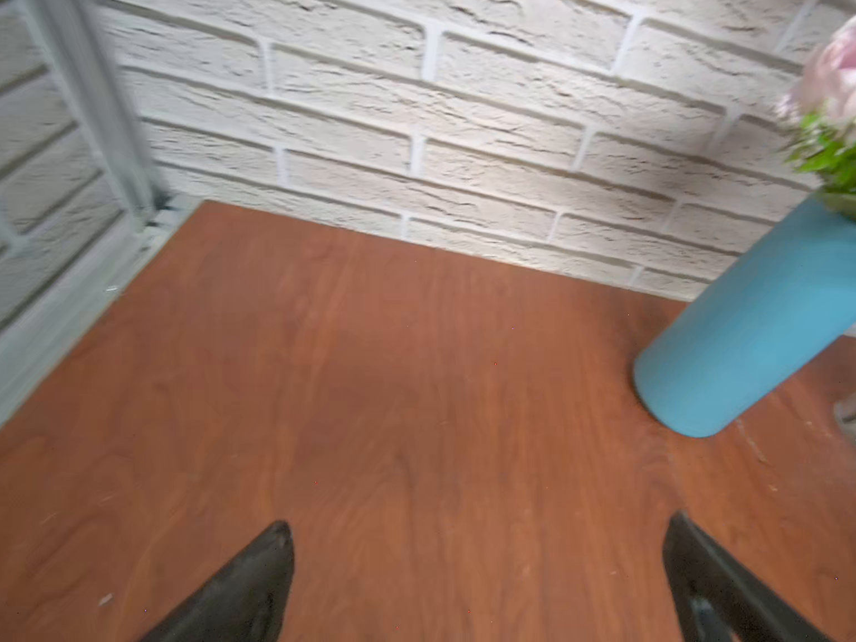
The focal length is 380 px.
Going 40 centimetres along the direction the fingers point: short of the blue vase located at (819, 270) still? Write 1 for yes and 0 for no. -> 0
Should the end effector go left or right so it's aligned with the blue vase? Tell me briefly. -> I'm going with right.
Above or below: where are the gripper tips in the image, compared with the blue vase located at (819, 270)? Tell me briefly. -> The gripper tips appear below the blue vase located at (819, 270) in the image.
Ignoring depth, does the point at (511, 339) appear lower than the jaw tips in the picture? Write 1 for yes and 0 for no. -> 0.
